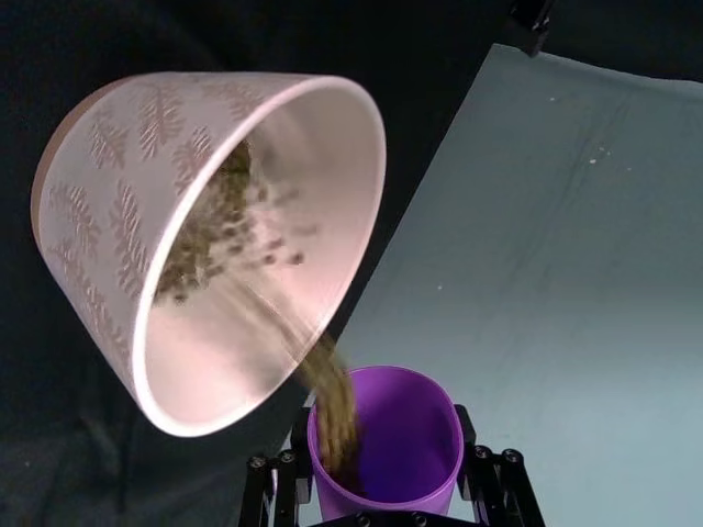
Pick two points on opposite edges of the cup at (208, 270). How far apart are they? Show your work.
Actual size ≈ 12.1 cm
Edges: (208, 73), (208, 433)
Apparent size = 433 − 73 = 360 px
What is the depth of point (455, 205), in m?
0.811
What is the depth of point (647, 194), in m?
0.722
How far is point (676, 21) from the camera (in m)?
0.664
